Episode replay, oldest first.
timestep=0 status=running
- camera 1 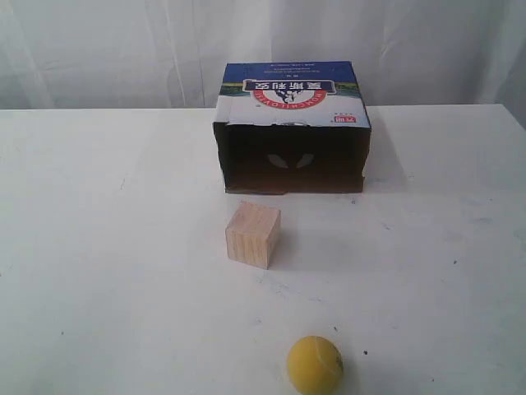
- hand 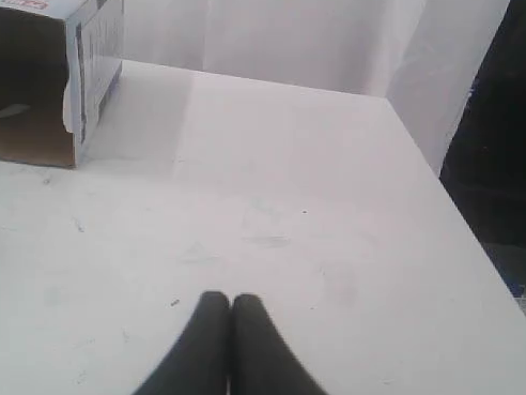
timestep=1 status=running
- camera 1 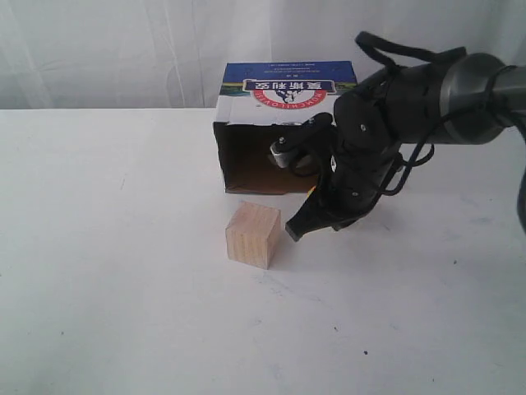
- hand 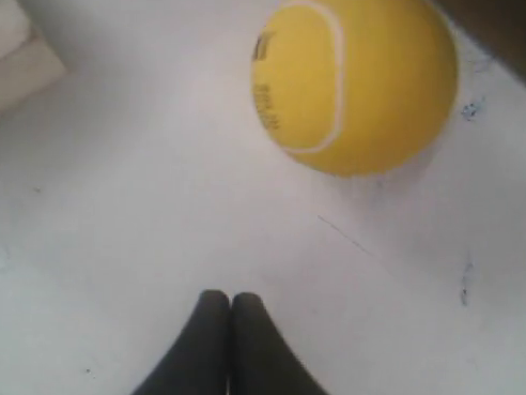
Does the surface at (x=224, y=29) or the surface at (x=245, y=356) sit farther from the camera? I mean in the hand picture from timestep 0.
the surface at (x=224, y=29)
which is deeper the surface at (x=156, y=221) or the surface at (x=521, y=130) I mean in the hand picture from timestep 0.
the surface at (x=521, y=130)
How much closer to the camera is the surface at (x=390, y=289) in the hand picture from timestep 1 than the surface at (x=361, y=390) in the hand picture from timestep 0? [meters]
0.115 m
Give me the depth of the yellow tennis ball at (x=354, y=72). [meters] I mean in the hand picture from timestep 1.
around 0.130 m
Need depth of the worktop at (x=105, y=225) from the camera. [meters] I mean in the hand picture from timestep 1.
around 0.178 m
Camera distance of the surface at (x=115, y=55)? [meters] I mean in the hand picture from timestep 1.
around 0.176 m
